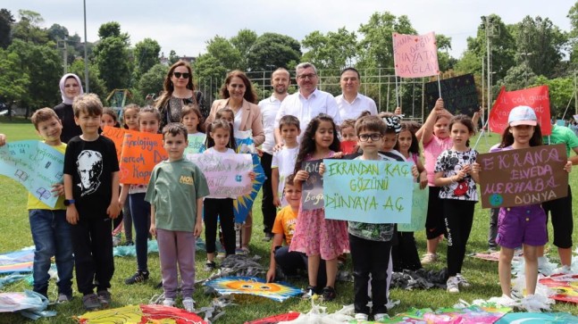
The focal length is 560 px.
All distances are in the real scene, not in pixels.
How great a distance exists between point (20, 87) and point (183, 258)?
6689 centimetres

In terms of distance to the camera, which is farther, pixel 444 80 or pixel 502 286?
pixel 444 80

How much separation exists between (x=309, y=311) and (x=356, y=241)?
2.49ft

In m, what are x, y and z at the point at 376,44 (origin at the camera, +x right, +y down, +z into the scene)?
(9.77, -13.16, 62.47)

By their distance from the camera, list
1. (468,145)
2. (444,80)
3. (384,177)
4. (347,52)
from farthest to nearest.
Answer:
1. (347,52)
2. (444,80)
3. (468,145)
4. (384,177)

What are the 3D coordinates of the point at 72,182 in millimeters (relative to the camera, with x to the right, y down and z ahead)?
(-2018, 192, 5223)

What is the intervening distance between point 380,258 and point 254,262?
2.10 meters

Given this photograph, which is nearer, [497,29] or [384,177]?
[384,177]

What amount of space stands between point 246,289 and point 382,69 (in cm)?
5125

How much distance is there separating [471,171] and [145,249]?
3.52 m

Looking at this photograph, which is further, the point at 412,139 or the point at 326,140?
the point at 412,139

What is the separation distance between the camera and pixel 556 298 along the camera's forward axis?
530 centimetres

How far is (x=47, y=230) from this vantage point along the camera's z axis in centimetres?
530

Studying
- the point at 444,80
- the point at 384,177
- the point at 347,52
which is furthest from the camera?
the point at 347,52

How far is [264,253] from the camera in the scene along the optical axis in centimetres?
745

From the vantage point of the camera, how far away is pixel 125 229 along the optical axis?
306 inches

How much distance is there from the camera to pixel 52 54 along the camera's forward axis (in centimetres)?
6850

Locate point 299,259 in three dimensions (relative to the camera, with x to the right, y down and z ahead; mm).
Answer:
(115, 1048, 6020)

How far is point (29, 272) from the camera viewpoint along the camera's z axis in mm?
6348

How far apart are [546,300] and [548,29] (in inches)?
3120

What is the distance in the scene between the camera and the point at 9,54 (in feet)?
225

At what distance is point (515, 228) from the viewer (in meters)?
5.06

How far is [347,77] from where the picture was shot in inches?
281
